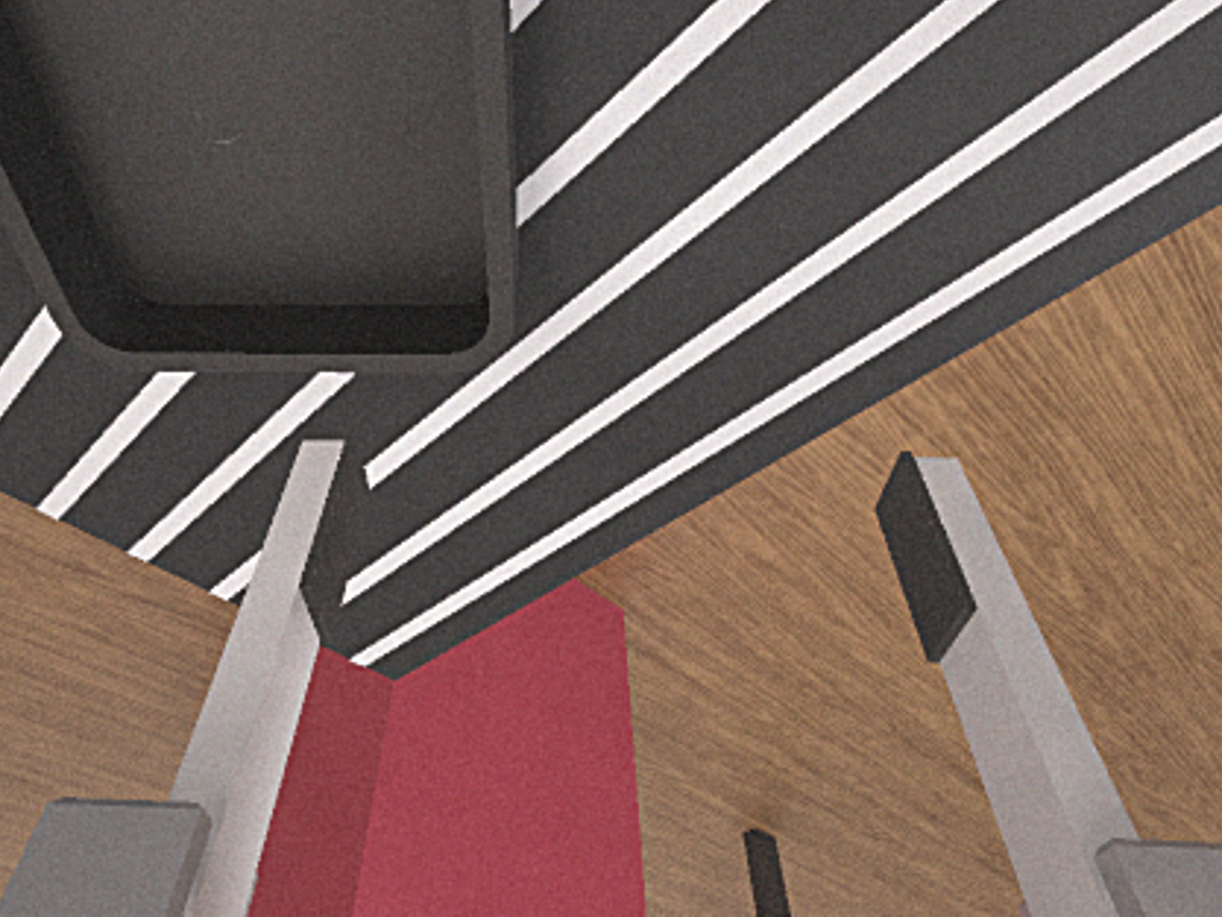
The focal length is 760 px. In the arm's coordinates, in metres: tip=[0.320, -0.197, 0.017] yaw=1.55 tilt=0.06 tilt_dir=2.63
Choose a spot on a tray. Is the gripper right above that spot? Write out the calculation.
Tray: at (227, 98)
Spot straight below the gripper: (601, 223)
Offset right in the picture: about -0.091 m
Offset up in the picture: about 0.034 m
Picture right, in the arm's axes = (cos(yaw), sin(yaw)) = (cos(1.55), sin(1.55)) = (0.021, 1.000)
Picture up, in the arm's axes = (-sin(yaw), cos(yaw)) = (-1.000, 0.021)
Move = offset right * picture right + offset up * picture up = -0.091 * (0.021, 1.000) + 0.034 * (-1.000, 0.021) = (-0.036, -0.090) m
Goal = tip + move = (0.320, -0.197) + (-0.036, -0.090) = (0.284, -0.287) m
Distance to move = sqrt((-0.036)^2 + (-0.090)^2) = 0.097 m
Lined up (within 0.02 m)? 0.097 >= 0.02, so no
